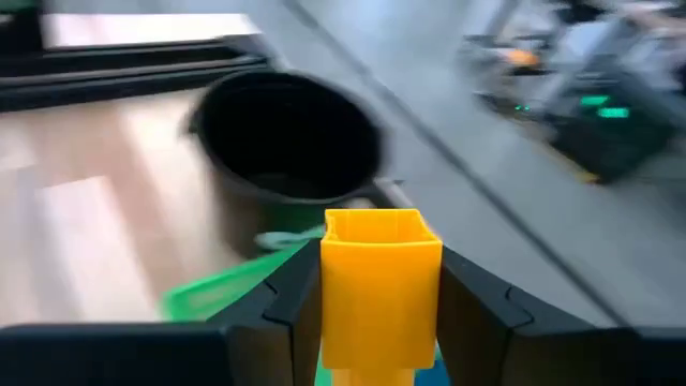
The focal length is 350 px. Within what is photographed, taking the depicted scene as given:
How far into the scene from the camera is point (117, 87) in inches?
14.84

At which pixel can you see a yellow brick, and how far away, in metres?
(377,281), 0.087 metres

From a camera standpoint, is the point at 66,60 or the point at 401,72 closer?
the point at 66,60

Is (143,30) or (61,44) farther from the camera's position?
(143,30)

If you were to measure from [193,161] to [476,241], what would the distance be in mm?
1505

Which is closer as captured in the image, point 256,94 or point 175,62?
point 256,94

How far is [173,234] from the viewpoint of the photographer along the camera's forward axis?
0.993ft

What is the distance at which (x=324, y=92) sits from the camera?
313mm

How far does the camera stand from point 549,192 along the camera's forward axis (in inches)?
81.63

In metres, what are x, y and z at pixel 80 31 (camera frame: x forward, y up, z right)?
(0.436, 0.205, -0.332)

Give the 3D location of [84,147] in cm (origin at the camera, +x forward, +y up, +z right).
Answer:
(33.2, 4.5, -25.0)

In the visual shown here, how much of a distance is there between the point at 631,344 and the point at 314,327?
0.059 metres

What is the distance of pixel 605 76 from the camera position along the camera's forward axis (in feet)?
7.366

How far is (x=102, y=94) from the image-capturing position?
373 millimetres

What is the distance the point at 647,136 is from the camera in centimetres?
208.1

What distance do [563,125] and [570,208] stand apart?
0.683 m

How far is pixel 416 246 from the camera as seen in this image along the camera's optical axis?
3.40 inches

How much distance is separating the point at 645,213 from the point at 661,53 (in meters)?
1.155
